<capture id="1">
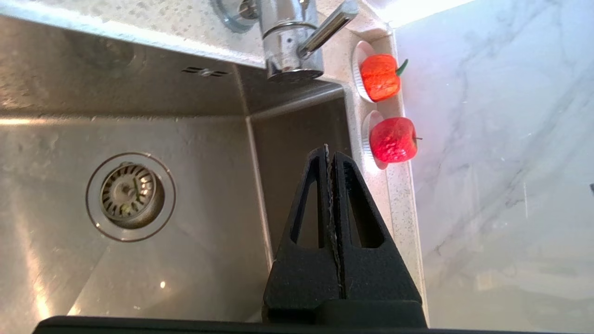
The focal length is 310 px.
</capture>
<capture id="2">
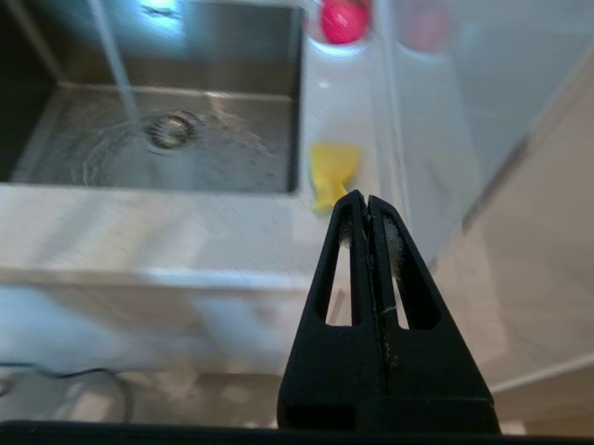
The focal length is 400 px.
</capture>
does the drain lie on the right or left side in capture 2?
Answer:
left
